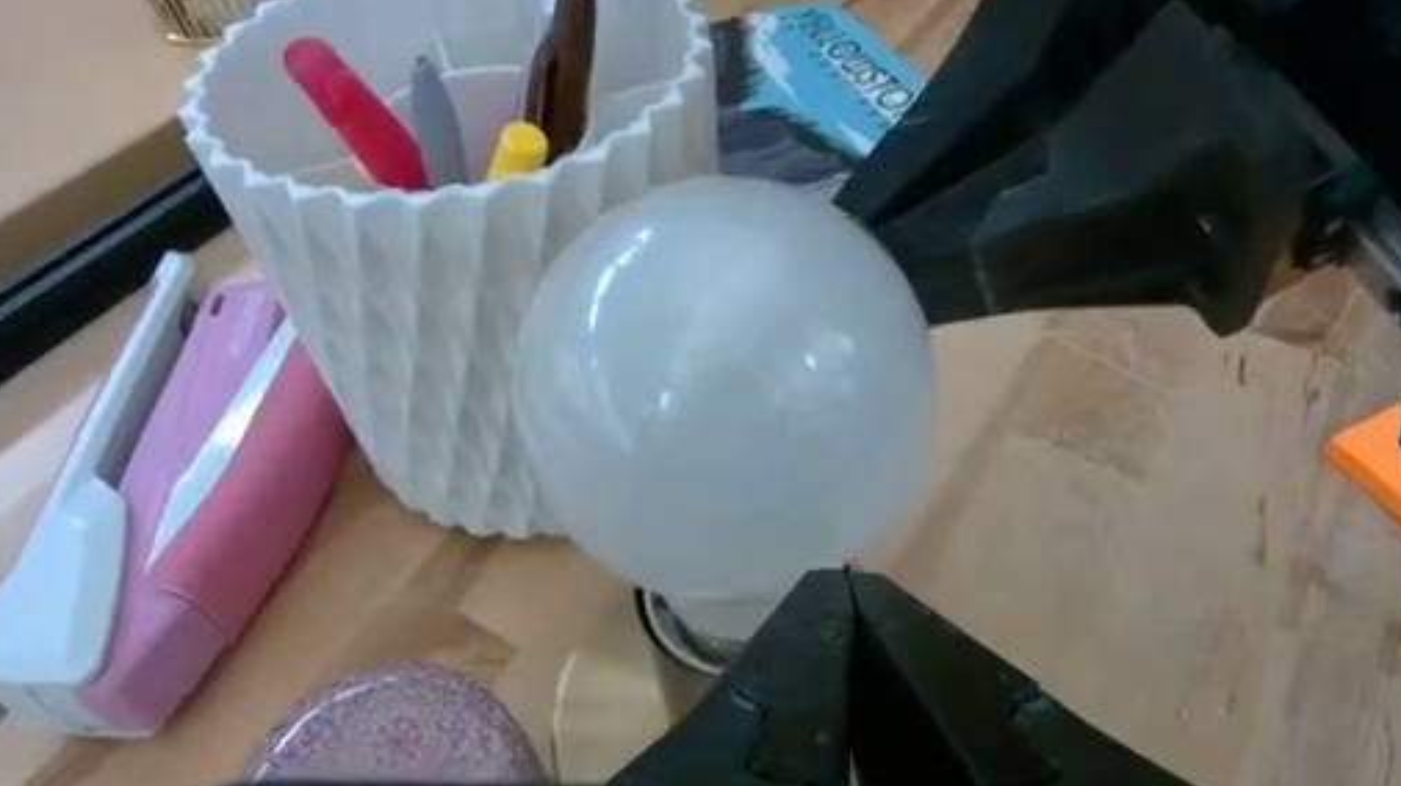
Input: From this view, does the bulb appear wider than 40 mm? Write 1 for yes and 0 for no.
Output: 1
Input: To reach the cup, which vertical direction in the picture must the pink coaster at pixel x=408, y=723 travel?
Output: up
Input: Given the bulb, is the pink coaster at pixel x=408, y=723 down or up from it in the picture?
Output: down
